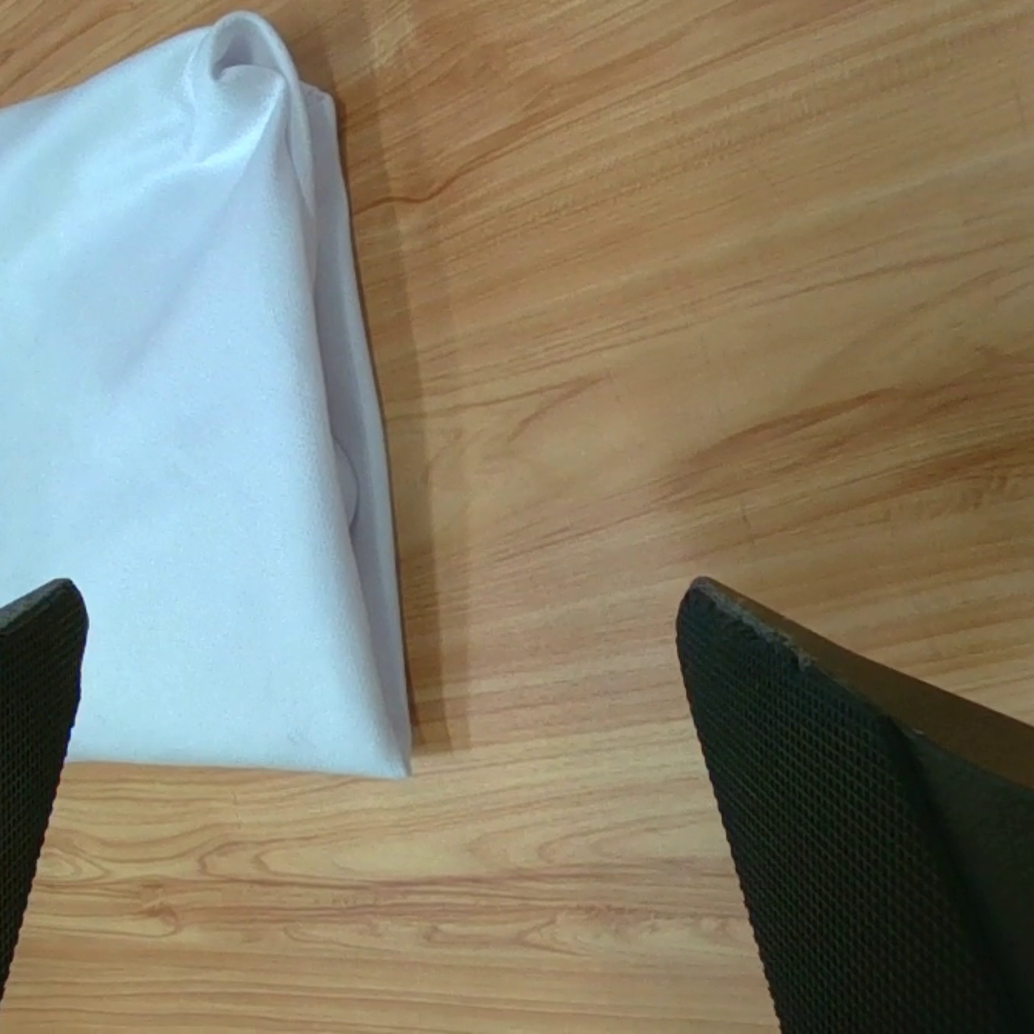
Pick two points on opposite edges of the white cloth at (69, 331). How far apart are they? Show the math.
True size ≈ 19.9 cm
Opposite edges: (35, 100), (134, 761)
Size in pixels = sqrt((134 - 35)^2 + (761 - 100)^2) = 668 px
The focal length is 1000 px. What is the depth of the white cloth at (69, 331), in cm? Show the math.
Depth = focal length * true size / size in pixels = 1000 * 19.9 / 668 = 29.8 cm
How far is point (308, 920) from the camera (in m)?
0.29
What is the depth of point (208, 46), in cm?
25.3
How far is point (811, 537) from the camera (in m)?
0.21
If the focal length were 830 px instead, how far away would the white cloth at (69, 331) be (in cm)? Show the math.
Depth = focal length * true size / size in pixels = 830 * 19.9 / 668 = 24.7 cm
